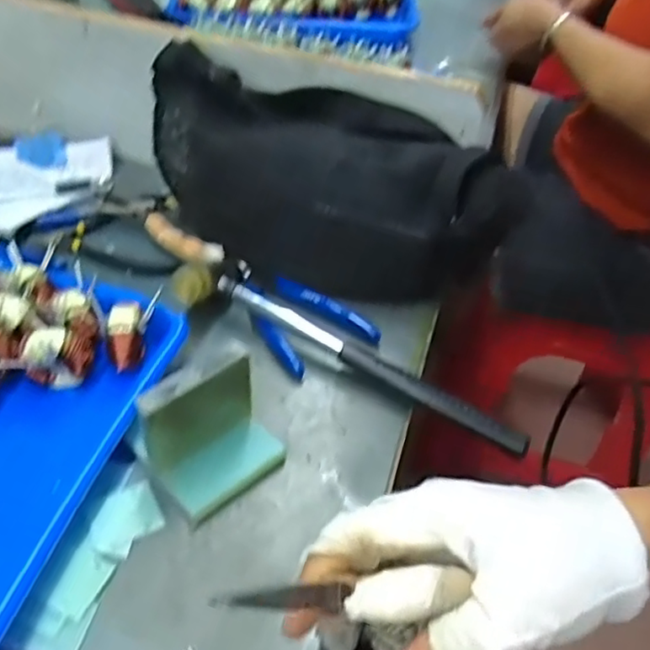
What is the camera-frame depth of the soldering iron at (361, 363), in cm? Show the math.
Opposite edges: (219, 277), (526, 450)
Physical size across the view ≈ 22.8 cm
Size in pixels = √((526 − 219)² + (450 − 277)²) = 352 px
Focal length ≈ 630 px
Distance from the camera = focal length × physical size ÷ size in pixels = 630 × 22.8 ÷ 352 = 40.8 cm
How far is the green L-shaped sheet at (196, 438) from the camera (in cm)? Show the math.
Opposite edges: (128, 440), (249, 359)
Physical size across the view ≈ 7.8 cm
Size in pixels = √((249 − 128)² + (440 − 359)²) = 146 px
Distance from the camera = focal length × physical size ÷ size in pixels = 630 × 7.8 ÷ 146 = 33.7 cm
